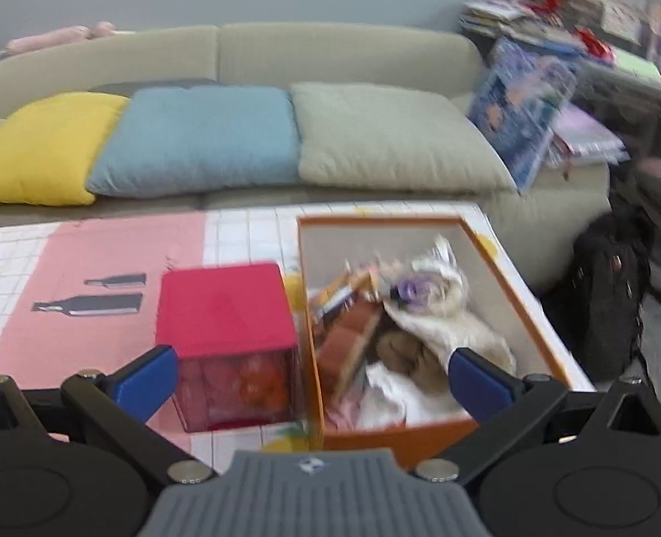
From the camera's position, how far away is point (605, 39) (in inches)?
50.89

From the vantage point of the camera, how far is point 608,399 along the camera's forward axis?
2.85 inches

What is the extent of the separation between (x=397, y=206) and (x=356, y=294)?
0.340 meters

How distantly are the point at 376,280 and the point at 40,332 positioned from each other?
437 millimetres

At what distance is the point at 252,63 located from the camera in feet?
4.103

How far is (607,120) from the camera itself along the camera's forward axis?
60.07 inches

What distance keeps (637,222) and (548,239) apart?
28.0 cm

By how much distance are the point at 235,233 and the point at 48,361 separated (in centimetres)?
35.3

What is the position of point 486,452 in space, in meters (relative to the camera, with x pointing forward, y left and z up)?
(0.063, -0.026, -0.031)

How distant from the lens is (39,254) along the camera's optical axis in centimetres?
58.3

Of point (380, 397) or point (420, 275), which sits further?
point (420, 275)

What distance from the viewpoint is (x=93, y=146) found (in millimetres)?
744

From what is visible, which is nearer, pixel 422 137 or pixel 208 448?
pixel 208 448

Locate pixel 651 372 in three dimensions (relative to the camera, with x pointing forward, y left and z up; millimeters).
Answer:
(944, -944, -315)

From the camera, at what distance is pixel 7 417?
0.068 m

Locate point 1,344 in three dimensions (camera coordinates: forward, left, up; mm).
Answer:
(428, 433, -107)

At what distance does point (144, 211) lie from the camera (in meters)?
0.736

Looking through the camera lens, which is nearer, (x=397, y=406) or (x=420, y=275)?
(x=397, y=406)

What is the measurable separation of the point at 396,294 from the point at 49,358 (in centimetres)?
41.8

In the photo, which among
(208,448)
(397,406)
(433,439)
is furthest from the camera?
(208,448)

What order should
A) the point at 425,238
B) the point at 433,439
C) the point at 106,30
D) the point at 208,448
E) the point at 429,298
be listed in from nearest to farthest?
the point at 433,439, the point at 208,448, the point at 429,298, the point at 425,238, the point at 106,30

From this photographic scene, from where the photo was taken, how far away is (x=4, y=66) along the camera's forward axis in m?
1.077

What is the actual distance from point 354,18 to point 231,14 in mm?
461
